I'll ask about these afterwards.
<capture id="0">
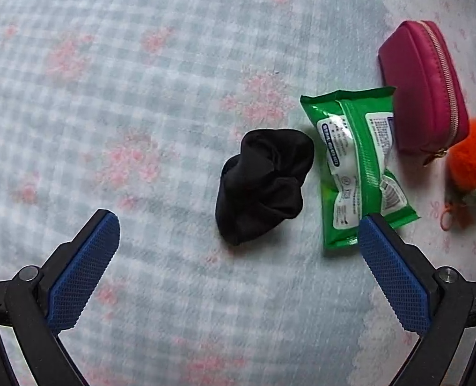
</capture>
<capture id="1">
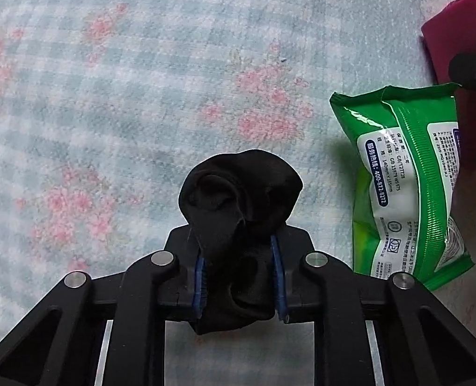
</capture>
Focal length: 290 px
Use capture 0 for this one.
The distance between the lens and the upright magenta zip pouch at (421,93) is 16.4 cm.
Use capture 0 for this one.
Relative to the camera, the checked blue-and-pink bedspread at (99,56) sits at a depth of 19.4 cm.
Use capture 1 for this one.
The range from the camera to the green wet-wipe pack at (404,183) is 10.4 cm.
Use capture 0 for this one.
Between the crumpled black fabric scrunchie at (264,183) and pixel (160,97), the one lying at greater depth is pixel (160,97).
